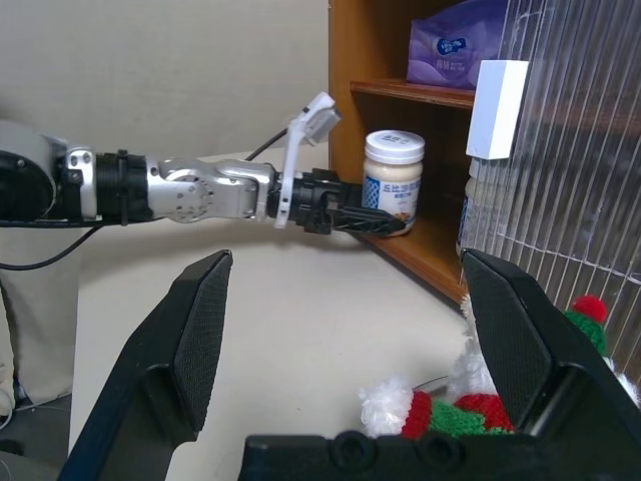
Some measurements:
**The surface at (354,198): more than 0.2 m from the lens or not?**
Yes

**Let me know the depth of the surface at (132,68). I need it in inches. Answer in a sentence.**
From the viewpoint of this photo, the surface at (132,68) is 35.1 in away.

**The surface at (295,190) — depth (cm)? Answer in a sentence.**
The camera sees the surface at (295,190) at a depth of 37.0 cm.

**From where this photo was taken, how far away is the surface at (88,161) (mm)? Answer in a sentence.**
In this image, the depth of the surface at (88,161) is roughly 302 mm.

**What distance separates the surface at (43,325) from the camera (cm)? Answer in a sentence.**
The range from the camera to the surface at (43,325) is 104.4 cm.

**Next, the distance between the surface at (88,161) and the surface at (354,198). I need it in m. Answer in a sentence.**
The surface at (88,161) and the surface at (354,198) are 0.233 m apart.

